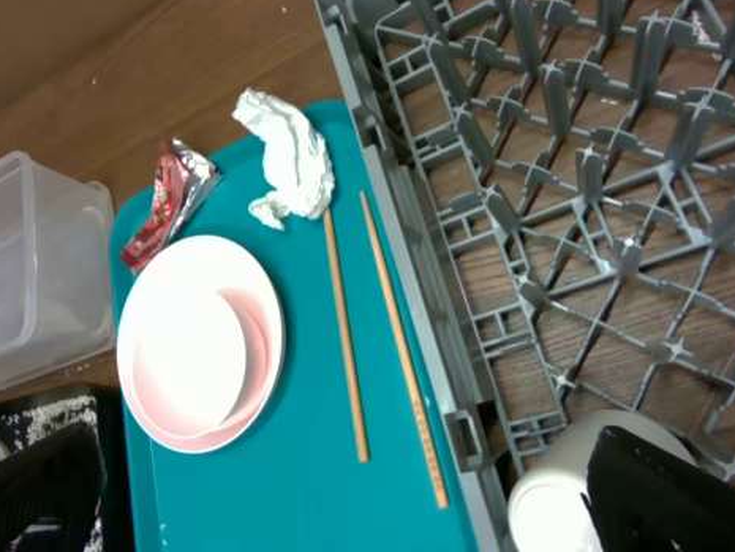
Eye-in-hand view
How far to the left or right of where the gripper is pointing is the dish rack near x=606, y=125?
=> Right: 174 millimetres.
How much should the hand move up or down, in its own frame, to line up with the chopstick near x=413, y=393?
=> Down: 165 millimetres.
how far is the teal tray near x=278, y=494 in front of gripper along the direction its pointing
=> 223 millimetres.
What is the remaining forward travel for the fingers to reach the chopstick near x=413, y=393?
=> 225 millimetres.
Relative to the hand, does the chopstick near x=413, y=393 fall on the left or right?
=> Right.
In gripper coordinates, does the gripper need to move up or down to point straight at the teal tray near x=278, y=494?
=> Down.
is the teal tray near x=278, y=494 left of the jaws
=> Yep.
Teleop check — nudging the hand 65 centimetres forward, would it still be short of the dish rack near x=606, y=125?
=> Nope.
